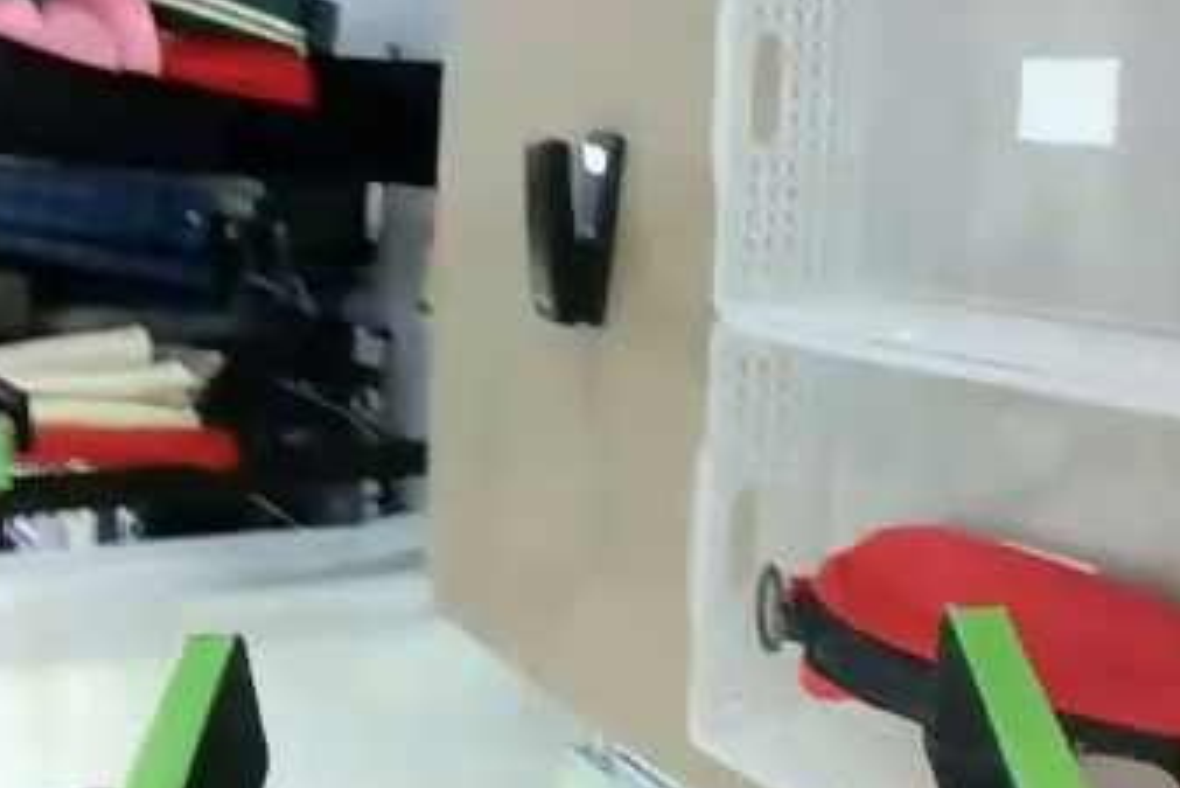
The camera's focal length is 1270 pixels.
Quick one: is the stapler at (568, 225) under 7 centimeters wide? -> Yes
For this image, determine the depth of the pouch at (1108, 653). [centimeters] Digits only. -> 41.0
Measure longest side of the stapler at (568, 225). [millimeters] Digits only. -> 120
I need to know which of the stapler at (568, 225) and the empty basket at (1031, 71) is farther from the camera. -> stapler
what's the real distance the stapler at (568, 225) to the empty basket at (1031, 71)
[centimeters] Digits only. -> 32.2
